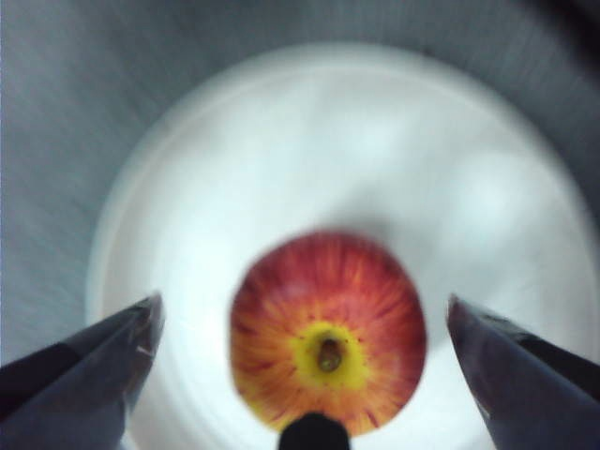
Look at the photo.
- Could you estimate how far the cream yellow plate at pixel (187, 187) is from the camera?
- approx. 19.5 centimetres
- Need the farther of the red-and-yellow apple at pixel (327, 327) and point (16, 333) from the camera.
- point (16, 333)
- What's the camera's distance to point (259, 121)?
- approx. 19.1 centimetres
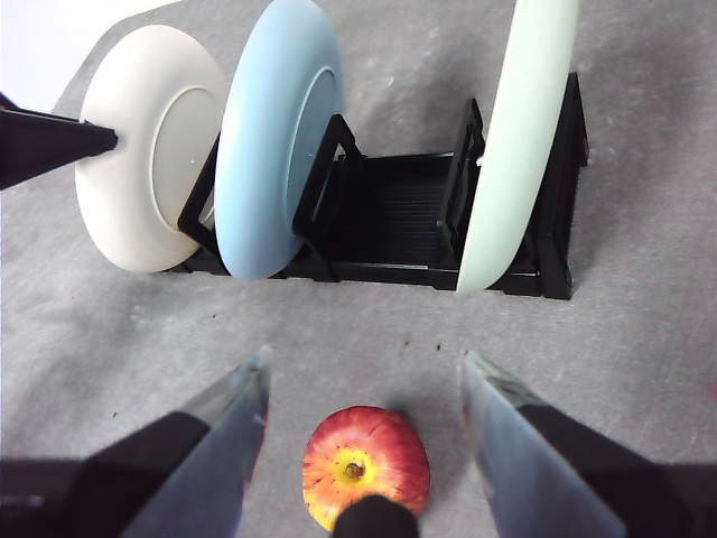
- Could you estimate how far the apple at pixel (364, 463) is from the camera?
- approx. 27.3 centimetres
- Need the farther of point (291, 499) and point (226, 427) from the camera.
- point (291, 499)
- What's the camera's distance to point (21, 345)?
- approx. 56.2 centimetres
